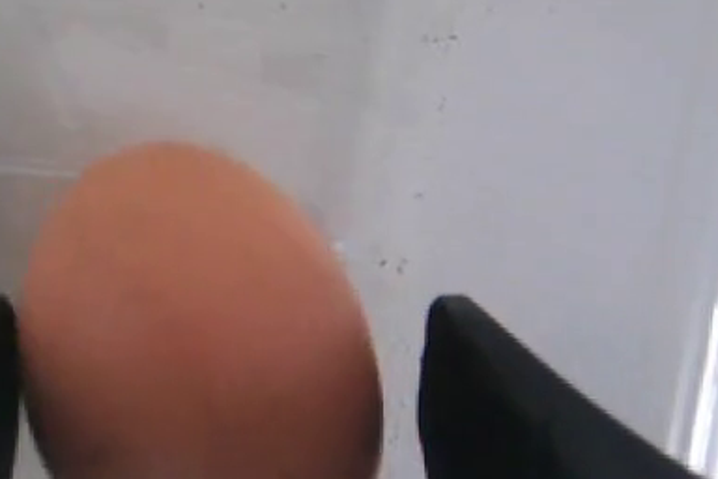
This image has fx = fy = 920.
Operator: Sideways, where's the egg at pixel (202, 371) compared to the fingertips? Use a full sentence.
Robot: Lining my fingers up with the egg at pixel (202, 371) takes a sideways move of 0.3 centimeters to the left.
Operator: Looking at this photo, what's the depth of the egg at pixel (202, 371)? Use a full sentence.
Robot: Measured from the camera, the egg at pixel (202, 371) is 9.6 centimeters away.
